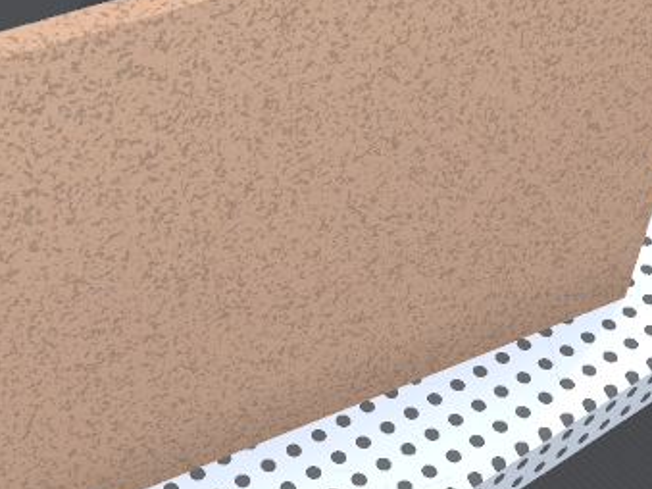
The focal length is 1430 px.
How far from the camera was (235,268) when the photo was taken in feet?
1.552

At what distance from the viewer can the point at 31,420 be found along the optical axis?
0.473 metres

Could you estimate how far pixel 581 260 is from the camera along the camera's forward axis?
1.912 ft

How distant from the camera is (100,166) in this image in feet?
1.340

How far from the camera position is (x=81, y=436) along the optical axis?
0.494 metres

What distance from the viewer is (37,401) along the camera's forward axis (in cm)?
46.8
